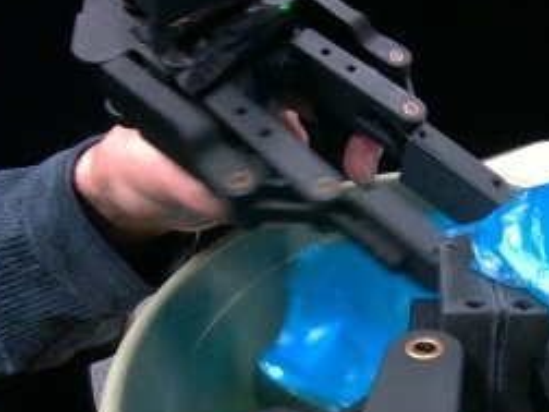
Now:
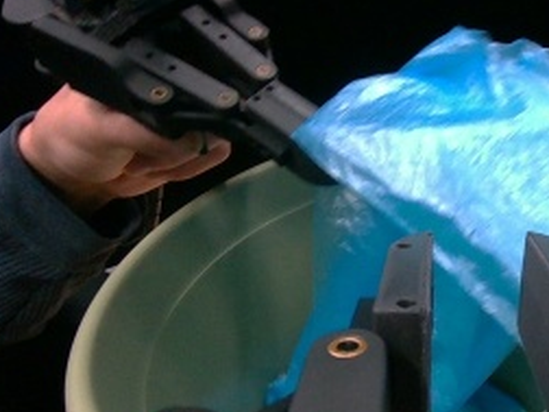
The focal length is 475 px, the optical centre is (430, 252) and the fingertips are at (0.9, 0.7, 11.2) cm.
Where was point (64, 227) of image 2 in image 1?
[109, 273]
